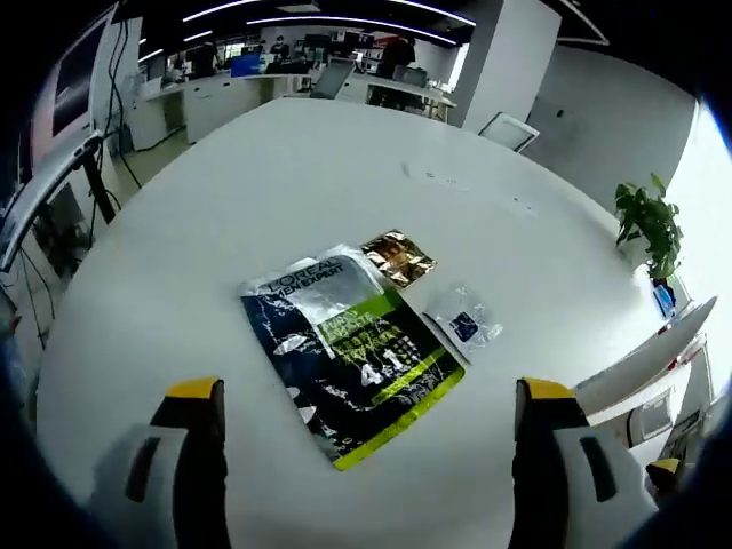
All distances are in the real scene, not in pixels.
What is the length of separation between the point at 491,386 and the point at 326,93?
77.22 inches

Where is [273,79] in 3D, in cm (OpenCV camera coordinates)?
(-98.2, -198.0, 171.0)

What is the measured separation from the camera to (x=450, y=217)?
1.008 feet

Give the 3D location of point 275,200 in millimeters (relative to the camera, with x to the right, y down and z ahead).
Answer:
(-114, -87, 264)

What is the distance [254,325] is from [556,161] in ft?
10.993

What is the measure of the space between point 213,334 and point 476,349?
21.4 cm

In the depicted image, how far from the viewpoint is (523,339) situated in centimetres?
20.0

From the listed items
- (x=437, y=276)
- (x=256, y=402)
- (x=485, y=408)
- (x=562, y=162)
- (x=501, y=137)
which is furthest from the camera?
(x=562, y=162)

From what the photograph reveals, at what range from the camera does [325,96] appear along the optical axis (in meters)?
1.426

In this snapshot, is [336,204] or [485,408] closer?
[485,408]

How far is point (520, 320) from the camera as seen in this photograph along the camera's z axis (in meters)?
0.214

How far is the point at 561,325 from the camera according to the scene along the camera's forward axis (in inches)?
8.72

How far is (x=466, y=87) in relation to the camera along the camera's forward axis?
1941 millimetres

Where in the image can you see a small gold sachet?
(398,256)

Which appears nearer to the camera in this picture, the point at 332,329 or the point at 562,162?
the point at 332,329

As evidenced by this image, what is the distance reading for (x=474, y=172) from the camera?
0.457 m

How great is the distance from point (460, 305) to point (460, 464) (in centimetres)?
14.0

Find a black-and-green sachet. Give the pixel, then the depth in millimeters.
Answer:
(349, 349), 166 millimeters

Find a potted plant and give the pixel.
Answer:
[646,223]

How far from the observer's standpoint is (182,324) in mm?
148
